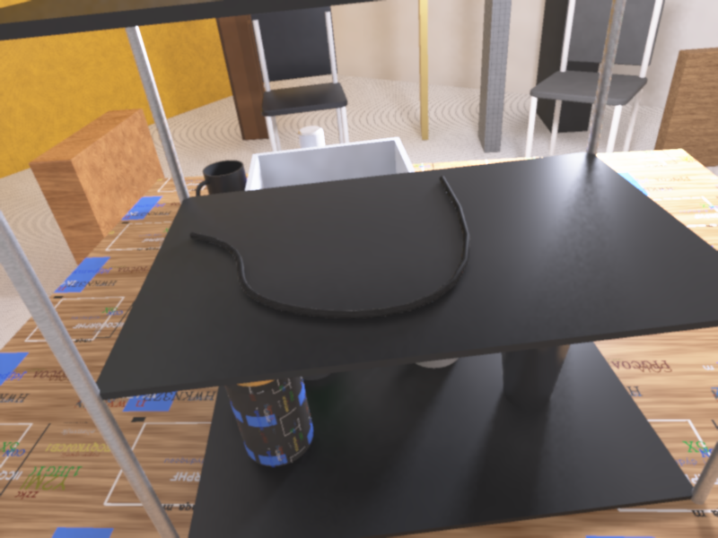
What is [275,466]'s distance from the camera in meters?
0.55

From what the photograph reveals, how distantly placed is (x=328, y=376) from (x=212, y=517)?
21.4 centimetres

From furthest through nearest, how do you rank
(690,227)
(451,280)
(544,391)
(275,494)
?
1. (690,227)
2. (544,391)
3. (275,494)
4. (451,280)

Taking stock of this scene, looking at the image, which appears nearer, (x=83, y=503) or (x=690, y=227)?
(x=83, y=503)

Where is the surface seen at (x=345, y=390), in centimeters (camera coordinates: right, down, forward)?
(-1.6, 15.2, 62.8)

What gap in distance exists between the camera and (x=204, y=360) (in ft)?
1.19

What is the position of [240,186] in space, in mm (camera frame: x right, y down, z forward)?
(-255, -177, 1084)

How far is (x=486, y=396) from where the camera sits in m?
0.60

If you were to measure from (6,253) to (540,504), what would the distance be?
488mm

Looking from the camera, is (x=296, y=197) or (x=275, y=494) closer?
(x=275, y=494)

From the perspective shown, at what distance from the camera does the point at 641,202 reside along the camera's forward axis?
1.635 feet

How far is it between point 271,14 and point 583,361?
8.380 ft

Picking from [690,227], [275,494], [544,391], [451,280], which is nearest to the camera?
[451,280]

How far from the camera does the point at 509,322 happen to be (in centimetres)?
36.9

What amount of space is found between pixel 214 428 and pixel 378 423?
19.6cm

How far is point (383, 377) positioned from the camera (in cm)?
64.0

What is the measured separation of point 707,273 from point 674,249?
0.04 m

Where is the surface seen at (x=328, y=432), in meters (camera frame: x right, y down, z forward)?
(-0.035, 0.189, 0.578)

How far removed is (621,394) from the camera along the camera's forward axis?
58.6 cm

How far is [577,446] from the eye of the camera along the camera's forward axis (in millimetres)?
536

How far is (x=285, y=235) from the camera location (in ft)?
1.65

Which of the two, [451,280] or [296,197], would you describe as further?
[296,197]

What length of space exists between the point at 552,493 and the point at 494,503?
0.191 ft
